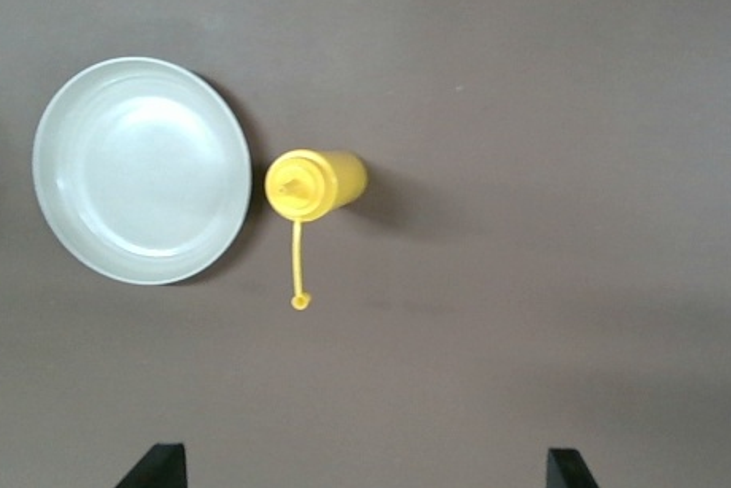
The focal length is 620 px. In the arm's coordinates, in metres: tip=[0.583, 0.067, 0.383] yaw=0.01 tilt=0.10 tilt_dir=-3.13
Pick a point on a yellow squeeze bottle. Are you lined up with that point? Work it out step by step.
Yellow squeeze bottle: pixel (310, 183)
Spot straight below the gripper: (440, 254)
Offset right in the picture ≈ -0.076 m
Offset up in the picture ≈ 0.068 m
Picture right, in the arm's axes = (cos(yaw), sin(yaw)) = (cos(0.01), sin(0.01)) = (1.000, 0.010)
Picture up, in the arm's axes = (-sin(yaw), cos(yaw)) = (-0.010, 1.000)
Move = offset right * picture right + offset up * picture up = -0.076 * (1.000, 0.010) + 0.068 * (-0.010, 1.000) = (-0.077, 0.067) m
Goal = tip + move = (0.583, 0.067) + (-0.077, 0.067) = (0.506, 0.134) m
Distance to move = sqrt((-0.077)^2 + 0.067^2) = 0.102 m
Lined up (within 0.02 m)? 0.102 >= 0.02, so no
